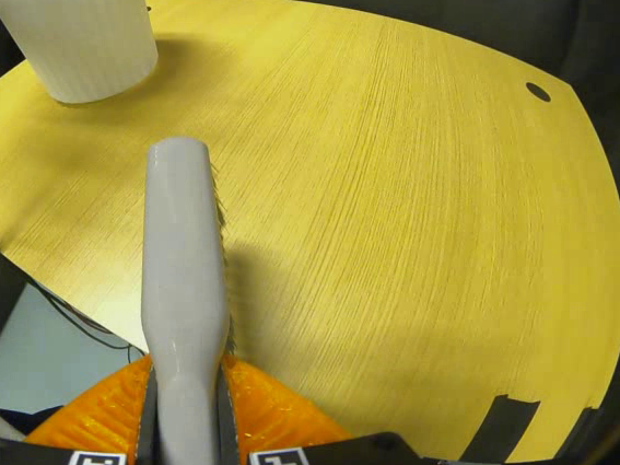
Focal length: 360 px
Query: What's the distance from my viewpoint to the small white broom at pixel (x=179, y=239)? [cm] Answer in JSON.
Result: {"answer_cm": 11.7}
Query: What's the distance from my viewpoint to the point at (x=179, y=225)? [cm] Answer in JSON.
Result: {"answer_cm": 11.9}
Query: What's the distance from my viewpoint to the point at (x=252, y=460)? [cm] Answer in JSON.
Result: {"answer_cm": 6.8}
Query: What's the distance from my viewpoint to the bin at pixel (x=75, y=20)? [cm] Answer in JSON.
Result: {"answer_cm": 21.1}
